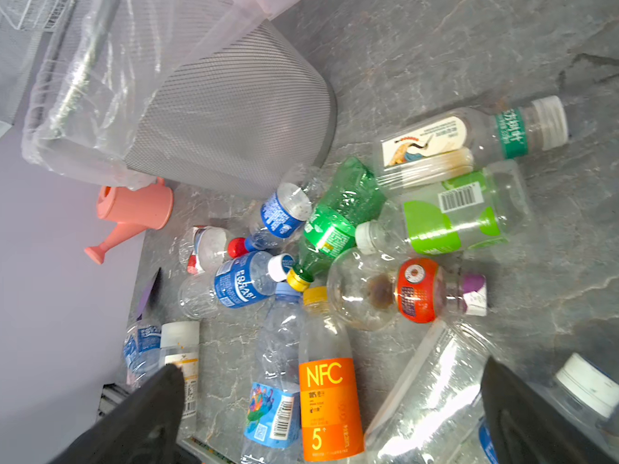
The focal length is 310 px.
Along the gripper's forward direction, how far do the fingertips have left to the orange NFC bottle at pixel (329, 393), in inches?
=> 5.0
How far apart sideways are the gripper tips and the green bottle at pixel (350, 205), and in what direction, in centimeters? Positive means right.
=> 2.4
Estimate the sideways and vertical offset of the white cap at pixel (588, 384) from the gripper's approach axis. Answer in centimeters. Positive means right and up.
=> [16.4, -9.7]
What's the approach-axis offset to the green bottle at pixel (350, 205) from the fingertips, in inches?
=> 9.5
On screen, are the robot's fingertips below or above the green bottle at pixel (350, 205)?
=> below
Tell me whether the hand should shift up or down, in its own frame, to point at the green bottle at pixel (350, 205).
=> down
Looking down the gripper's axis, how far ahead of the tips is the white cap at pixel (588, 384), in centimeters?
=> 6.5
